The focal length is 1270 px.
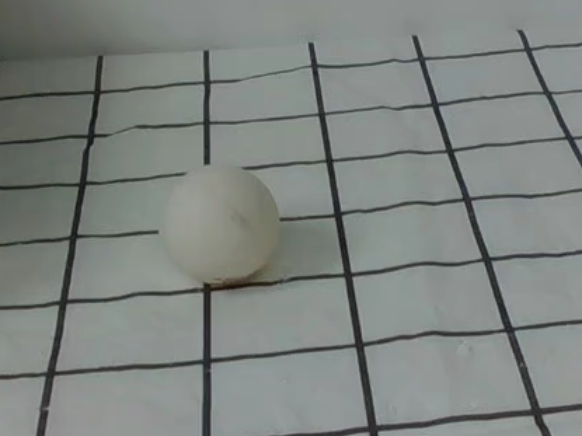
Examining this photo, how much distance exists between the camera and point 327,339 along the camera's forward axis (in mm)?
404

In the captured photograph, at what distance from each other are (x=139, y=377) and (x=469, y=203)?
0.473ft

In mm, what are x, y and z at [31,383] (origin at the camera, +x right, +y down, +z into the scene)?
(-80, 51, 397)

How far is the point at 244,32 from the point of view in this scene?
59.8cm

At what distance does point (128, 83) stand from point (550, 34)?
0.638ft

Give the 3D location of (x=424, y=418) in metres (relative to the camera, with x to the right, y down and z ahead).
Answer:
(0.039, 0.059, 0.368)

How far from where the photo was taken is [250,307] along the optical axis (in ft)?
1.39

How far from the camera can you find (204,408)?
0.38 meters

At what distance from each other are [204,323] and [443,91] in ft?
0.60

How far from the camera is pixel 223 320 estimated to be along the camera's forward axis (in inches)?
16.45

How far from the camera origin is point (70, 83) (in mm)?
580

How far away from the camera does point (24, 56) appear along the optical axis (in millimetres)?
605

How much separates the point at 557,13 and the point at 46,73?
23.7cm

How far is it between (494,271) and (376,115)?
12.4 cm

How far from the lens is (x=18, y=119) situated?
553mm

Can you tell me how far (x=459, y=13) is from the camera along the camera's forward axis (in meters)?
0.59

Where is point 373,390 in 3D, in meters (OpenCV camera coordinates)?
(0.025, 0.052, 0.381)
